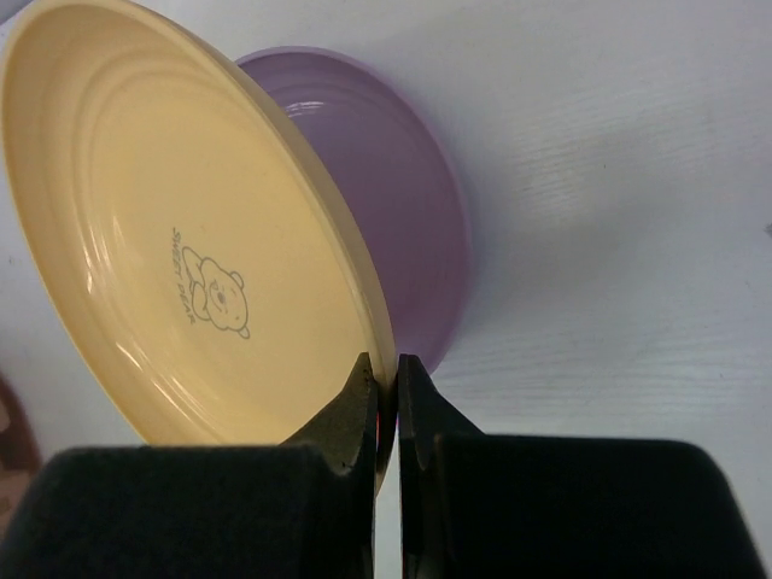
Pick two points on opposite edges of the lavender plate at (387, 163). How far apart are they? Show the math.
Physical size: about 16.0 cm
Edge pixels: (307, 48), (459, 320)
Size in pixels = sqrt((459 - 307)^2 + (320 - 48)^2) = 312 px
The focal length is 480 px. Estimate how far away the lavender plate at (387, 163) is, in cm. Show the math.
Distance from the camera = focal length * physical size / size in pixels = 480 * 16.0 / 312 = 24.6 cm
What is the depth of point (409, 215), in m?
0.24
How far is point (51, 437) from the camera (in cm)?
43.4
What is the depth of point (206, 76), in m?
0.13
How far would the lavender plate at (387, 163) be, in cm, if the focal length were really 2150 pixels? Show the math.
Distance from the camera = focal length * physical size / size in pixels = 2150 * 16.0 / 312 = 110.3 cm
